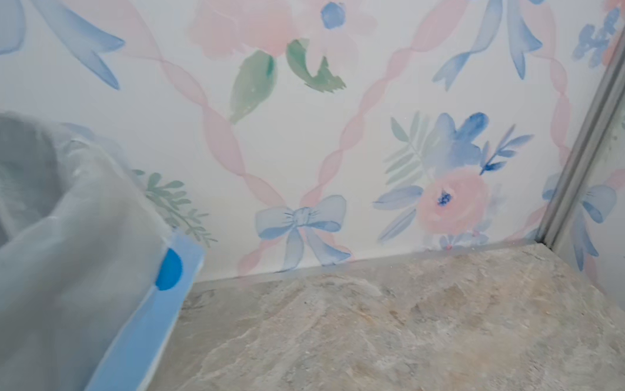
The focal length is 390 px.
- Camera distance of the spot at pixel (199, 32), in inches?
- 18.7 in
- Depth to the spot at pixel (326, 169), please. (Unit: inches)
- 23.2 in
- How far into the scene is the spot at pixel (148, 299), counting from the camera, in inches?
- 10.1 in
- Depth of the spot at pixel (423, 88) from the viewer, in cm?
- 57.7 cm
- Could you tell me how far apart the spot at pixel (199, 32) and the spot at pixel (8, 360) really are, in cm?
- 38.1 cm
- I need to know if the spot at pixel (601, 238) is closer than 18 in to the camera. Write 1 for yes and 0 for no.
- 0
